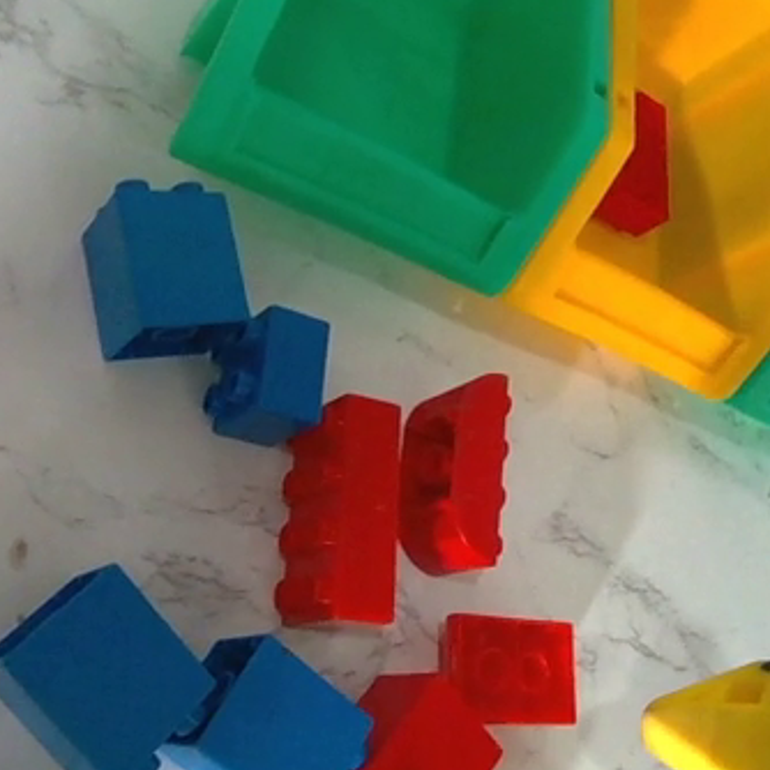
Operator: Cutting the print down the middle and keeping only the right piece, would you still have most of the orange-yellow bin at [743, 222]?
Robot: yes
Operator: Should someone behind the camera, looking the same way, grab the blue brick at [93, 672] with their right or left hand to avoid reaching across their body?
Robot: left
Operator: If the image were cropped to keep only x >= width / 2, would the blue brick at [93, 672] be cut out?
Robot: yes
